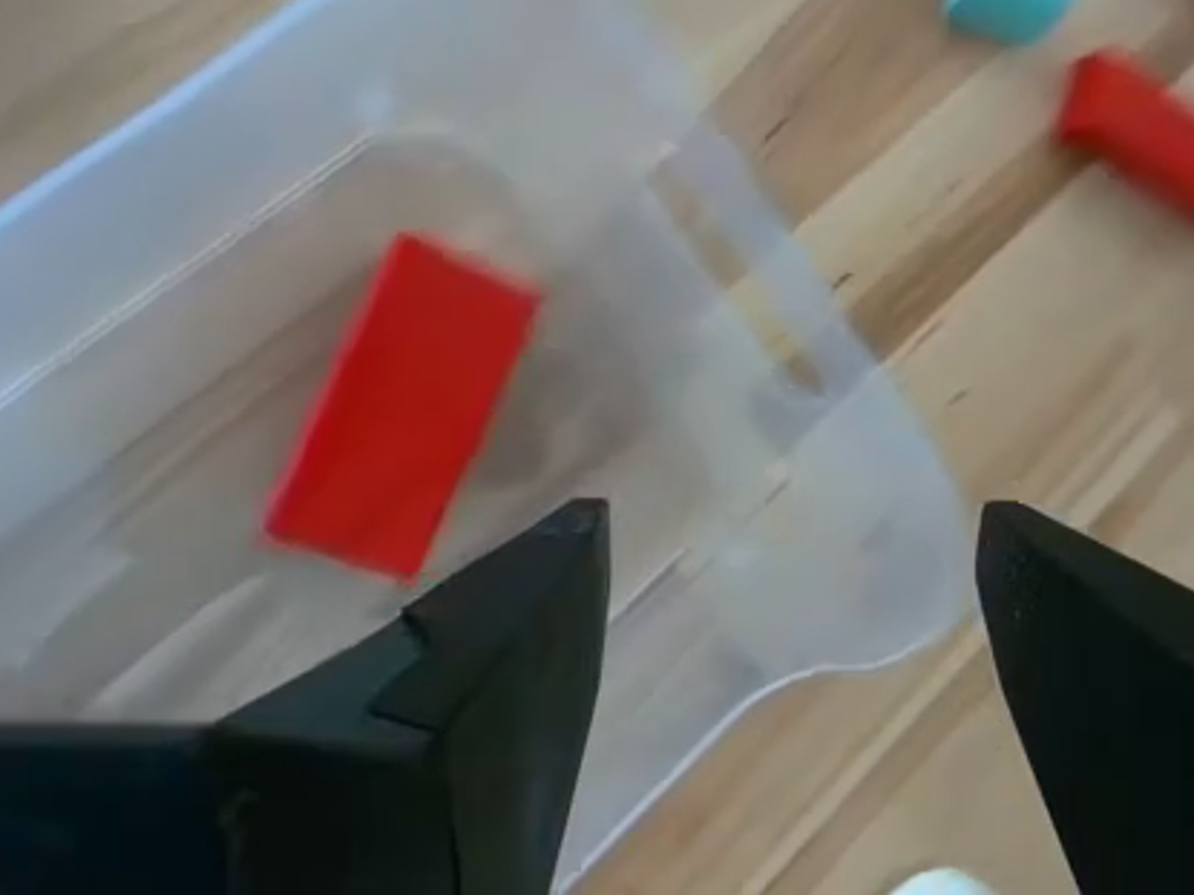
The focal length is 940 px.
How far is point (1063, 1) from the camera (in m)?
0.24
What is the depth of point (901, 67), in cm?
24.4
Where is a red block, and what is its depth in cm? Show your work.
Pixel: (407, 401)
Edge pixels: (336, 559), (472, 258)
Size in the image = sqrt((472 - 336)^2 + (559 - 258)^2) = 330 px
Real size: about 6.1 cm
Depth = focal length * real size / size in the image = 940 * 6.1 / 330 = 17.4 cm
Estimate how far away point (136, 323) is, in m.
0.18
